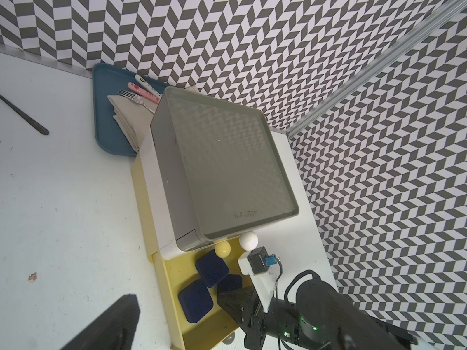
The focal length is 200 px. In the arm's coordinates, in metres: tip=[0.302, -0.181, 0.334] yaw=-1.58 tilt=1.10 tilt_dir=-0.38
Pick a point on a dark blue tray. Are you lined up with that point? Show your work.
Dark blue tray: pixel (106, 127)
Spot straight below the gripper: (111, 304)
Gap right in the image: about -0.088 m
Gap up in the image: about 0.302 m
Image right, in the arm's axes = (cos(yaw), sin(yaw)) = (cos(-1.58), sin(-1.58)) = (-0.009, -1.000)
Image up, in the arm's axes = (-sin(yaw), cos(yaw)) = (1.000, -0.009)
Move = gap right * image right + gap up * image up = -0.088 * (-0.009, -1.000) + 0.302 * (1.000, -0.009) = (0.303, 0.085) m
New position = tip + move = (0.302, -0.181) + (0.303, 0.085) = (0.605, -0.096) m
Length of the move = sqrt(0.303^2 + 0.085^2) = 0.315 m
Lined up (within 0.02 m)? 0.315 >= 0.02, so no
